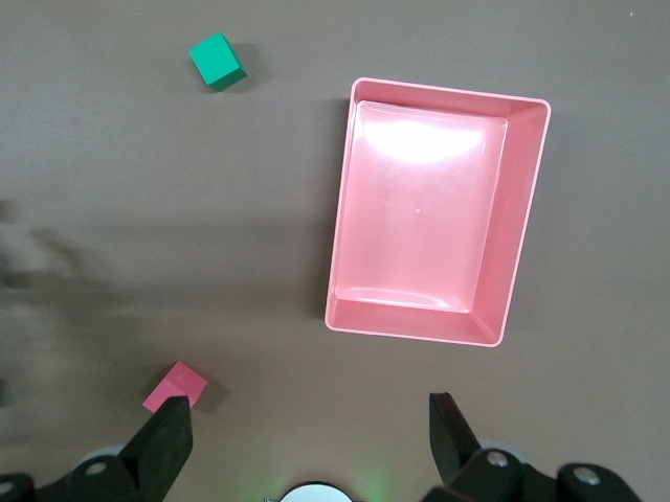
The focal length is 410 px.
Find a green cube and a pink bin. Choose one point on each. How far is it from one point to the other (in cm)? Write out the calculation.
Green cube: at (217, 60), depth ≈ 52.8 cm
Pink bin: at (522, 220), depth ≈ 52.8 cm
Offset in the image plane ≈ 45.2 cm
Depth offset = 52.8 − 52.8 = 0.0 cm
Total distance = √(offset in the image plane² + depth offset²) = √(45.2² + 0.0²) = 45.2 cm
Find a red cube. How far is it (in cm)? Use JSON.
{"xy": [175, 386], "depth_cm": 62.6}
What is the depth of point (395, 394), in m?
0.69
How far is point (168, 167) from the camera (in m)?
0.60
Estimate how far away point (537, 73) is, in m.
0.57
